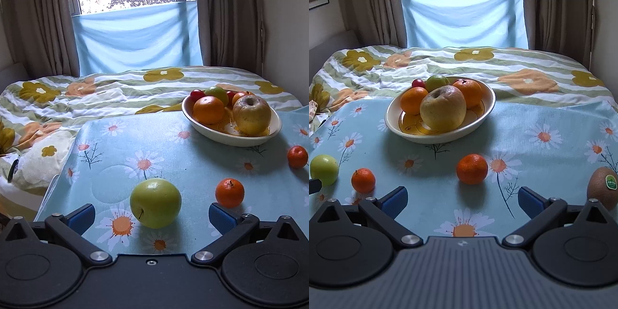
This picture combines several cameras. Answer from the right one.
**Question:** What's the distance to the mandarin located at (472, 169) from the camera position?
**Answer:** around 21.0 centimetres

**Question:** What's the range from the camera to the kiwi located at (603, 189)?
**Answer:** around 15.8 centimetres

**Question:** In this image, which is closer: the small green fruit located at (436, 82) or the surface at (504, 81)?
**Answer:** the small green fruit located at (436, 82)

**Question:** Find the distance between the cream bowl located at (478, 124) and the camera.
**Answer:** around 25.8 centimetres

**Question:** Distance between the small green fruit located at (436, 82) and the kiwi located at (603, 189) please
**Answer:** around 33.2 centimetres

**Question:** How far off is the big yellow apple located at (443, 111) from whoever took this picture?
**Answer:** around 24.4 centimetres

